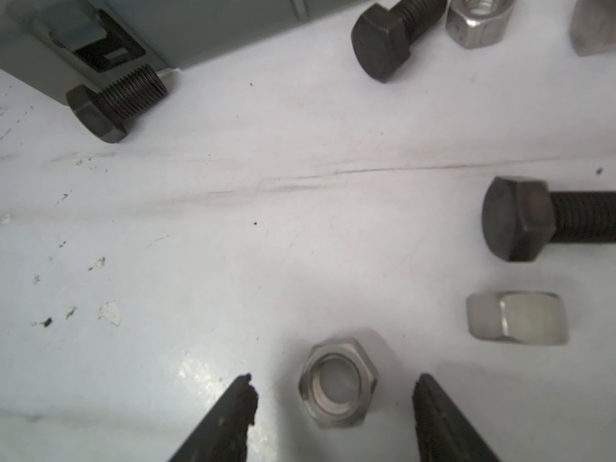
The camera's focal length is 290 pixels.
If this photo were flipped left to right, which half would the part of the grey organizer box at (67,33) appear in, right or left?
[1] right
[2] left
1
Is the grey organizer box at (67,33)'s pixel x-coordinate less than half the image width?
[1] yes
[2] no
1
